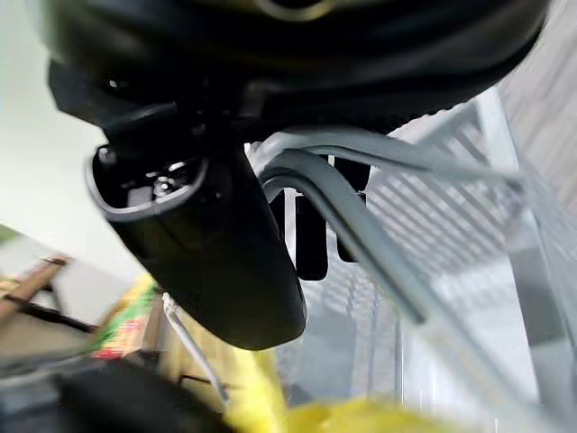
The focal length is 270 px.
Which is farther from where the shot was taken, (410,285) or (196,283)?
(410,285)

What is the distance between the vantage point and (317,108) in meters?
0.056

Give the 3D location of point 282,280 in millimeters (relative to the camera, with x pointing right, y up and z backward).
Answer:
(-1, -15, -72)

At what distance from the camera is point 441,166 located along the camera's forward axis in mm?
126

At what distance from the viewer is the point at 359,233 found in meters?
0.088

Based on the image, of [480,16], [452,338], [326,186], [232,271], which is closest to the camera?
[480,16]

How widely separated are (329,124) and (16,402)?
0.136 m

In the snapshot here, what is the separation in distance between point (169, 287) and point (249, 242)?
0.022 metres

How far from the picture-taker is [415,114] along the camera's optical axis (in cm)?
6.1

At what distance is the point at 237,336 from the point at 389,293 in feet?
0.176

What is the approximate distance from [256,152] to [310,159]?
0.057ft

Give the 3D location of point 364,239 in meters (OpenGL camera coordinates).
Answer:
(0.025, -0.005, -0.088)

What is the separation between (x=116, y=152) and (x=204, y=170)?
1.8 centimetres

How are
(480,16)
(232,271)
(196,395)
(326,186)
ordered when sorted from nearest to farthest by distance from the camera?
(480,16) < (232,271) < (326,186) < (196,395)

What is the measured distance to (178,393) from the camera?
0.394ft

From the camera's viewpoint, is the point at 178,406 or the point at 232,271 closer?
the point at 232,271

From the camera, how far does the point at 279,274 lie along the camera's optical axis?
0.070 meters

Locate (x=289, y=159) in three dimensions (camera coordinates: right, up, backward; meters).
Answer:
(0.000, 0.020, -0.084)

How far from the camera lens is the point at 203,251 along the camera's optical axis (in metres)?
0.056

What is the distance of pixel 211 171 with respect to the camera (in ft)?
0.168

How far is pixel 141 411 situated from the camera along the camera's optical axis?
0.325ft

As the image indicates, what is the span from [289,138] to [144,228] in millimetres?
47
